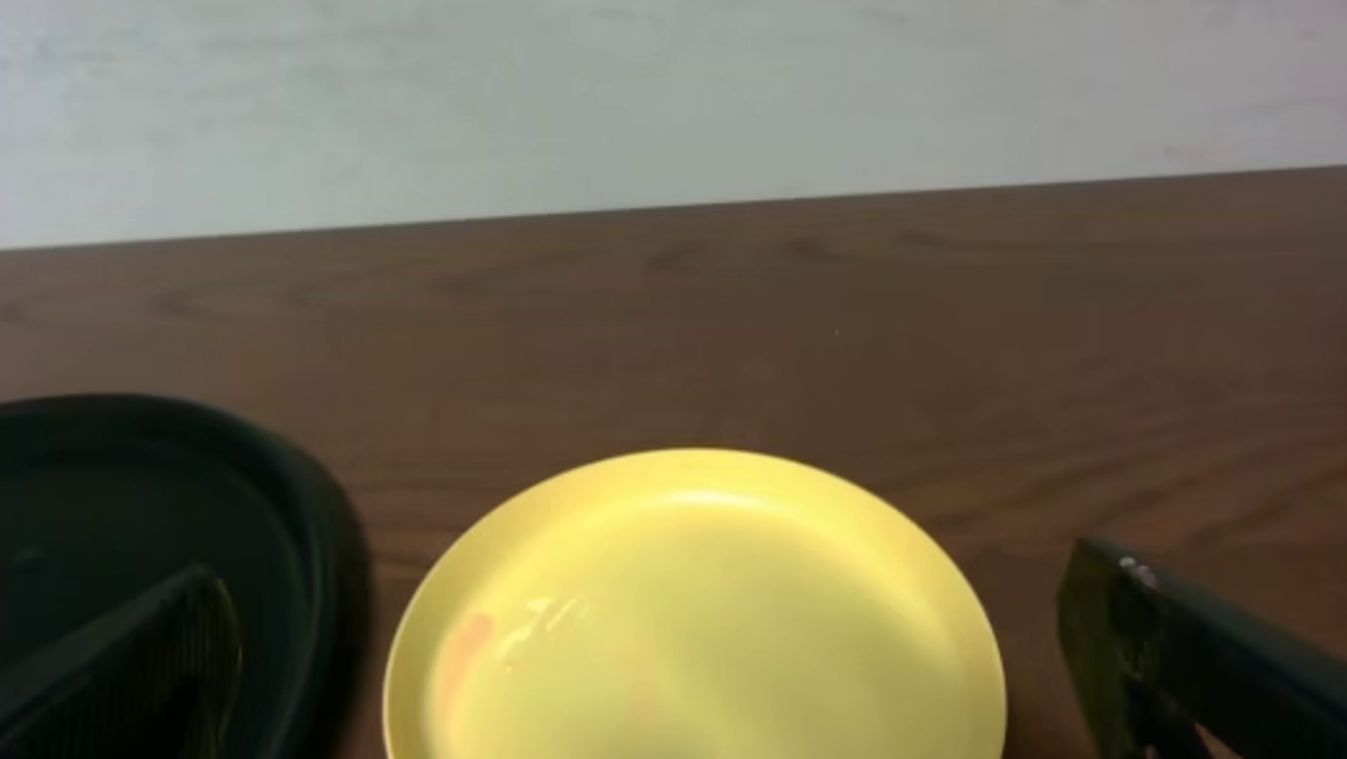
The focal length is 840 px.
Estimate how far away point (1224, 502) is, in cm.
32.7
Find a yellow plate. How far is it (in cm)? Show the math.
Location: (695, 621)
Endpoints: (404, 617), (983, 617)
Size in pixels = 983 − 404 = 579 px
Physical size ≈ 18.9 cm
Distance from the camera = focal length × physical size ÷ size in pixels = 840 × 18.9 ÷ 579 = 27.4 cm
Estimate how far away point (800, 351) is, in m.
0.443
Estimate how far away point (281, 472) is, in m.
0.357
